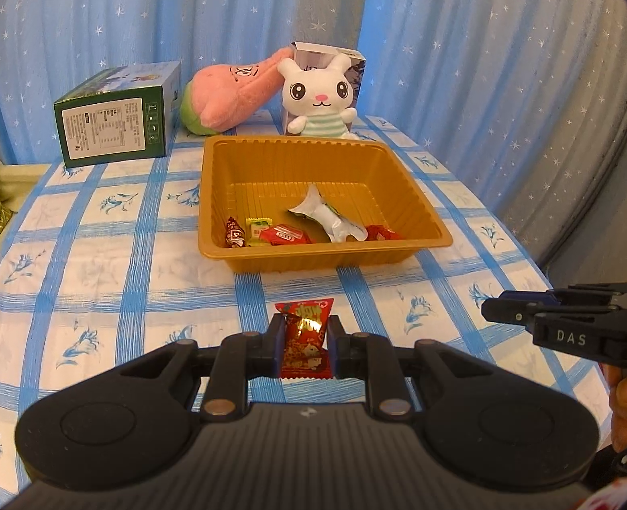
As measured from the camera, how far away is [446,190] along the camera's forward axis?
0.53 metres

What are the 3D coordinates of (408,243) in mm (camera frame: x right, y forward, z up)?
(99, 301, 12)

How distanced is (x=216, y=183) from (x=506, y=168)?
3.380ft

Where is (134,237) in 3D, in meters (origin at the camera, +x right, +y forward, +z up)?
(-0.216, 0.315, 0.020)

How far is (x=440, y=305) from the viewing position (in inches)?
13.02

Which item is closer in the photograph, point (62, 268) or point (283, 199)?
point (62, 268)

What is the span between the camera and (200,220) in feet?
0.88

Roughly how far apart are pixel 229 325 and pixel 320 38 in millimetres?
656

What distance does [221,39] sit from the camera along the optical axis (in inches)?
23.64

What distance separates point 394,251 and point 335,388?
16.2 cm

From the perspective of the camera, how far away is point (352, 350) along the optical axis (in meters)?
0.10

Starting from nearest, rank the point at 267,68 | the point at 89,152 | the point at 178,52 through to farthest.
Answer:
the point at 89,152 → the point at 267,68 → the point at 178,52

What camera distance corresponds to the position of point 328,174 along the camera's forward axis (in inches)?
17.36

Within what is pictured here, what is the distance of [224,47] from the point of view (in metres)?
0.62

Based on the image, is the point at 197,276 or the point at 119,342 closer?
the point at 119,342

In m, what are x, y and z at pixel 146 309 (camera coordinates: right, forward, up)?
(-0.163, 0.258, -0.055)

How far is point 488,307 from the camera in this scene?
0.635 feet

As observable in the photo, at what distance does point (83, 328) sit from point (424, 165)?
0.64 m

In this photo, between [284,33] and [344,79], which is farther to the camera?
[284,33]

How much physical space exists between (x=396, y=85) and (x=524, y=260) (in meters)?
0.58

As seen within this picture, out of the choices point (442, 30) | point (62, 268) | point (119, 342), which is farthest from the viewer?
point (442, 30)

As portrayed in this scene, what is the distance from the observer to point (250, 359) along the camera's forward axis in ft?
0.30

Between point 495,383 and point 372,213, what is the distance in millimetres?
375
